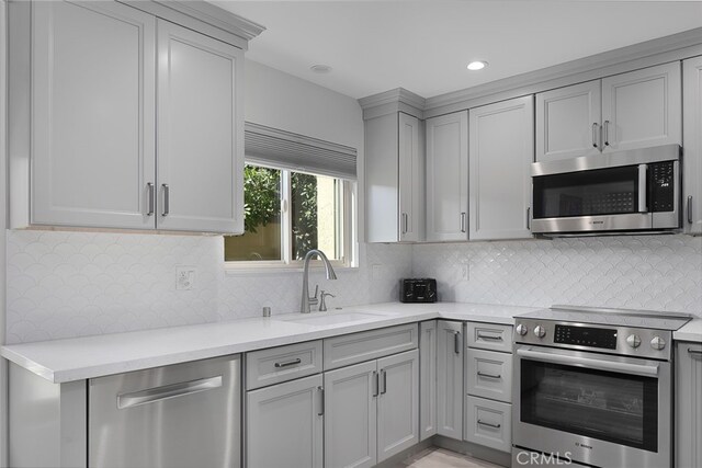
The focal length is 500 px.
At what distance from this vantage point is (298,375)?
2311 mm

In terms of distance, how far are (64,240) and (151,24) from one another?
1004 millimetres

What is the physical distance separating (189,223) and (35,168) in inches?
24.9

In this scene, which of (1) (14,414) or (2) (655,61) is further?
(2) (655,61)

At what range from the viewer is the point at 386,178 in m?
3.62

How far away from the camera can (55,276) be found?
6.97 feet

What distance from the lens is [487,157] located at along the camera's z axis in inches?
135

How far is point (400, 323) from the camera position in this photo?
2.93 metres

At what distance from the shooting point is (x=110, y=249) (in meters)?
2.29

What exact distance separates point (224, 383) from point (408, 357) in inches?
52.6

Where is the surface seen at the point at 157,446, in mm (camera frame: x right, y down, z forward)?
(-693, 762, 1785)

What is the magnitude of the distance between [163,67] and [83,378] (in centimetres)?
133

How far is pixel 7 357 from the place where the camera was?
6.28ft

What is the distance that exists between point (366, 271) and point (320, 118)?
1157 millimetres

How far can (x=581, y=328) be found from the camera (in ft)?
8.76

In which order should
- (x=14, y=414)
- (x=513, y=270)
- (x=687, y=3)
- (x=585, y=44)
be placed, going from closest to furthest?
1. (x=14, y=414)
2. (x=687, y=3)
3. (x=585, y=44)
4. (x=513, y=270)

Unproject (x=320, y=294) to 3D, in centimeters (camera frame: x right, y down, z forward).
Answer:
(-20, 40, 328)

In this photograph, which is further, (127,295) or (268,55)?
(268,55)

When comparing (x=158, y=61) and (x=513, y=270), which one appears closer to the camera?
(x=158, y=61)

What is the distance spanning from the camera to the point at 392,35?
262 centimetres

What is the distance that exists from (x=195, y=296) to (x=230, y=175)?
690mm

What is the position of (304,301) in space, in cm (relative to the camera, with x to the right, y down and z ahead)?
(-29, 42, 311)

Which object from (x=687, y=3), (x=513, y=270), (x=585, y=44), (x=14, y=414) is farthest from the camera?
(x=513, y=270)
